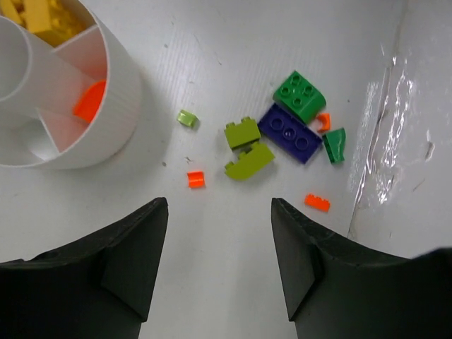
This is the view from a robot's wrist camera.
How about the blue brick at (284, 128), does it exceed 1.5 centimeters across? yes
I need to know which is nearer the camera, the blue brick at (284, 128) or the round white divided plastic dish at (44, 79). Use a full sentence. Of the blue brick at (284, 128) and the round white divided plastic dish at (44, 79), the camera is closer to the round white divided plastic dish.
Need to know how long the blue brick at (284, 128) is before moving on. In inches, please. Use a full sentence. In the real world, the longest dimension of the blue brick at (284, 128) is about 2.5 inches.
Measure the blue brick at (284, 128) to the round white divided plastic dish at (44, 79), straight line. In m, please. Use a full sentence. Taking depth into account, the blue brick at (284, 128) and the round white divided plastic dish at (44, 79) are 0.210 meters apart.
